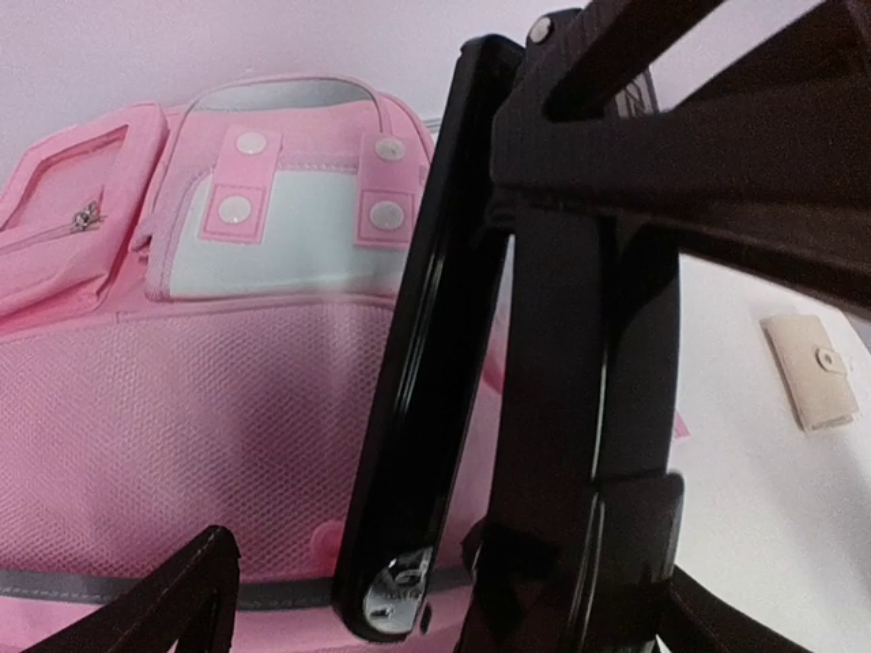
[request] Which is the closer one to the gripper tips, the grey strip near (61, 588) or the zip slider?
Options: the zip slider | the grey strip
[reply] the grey strip
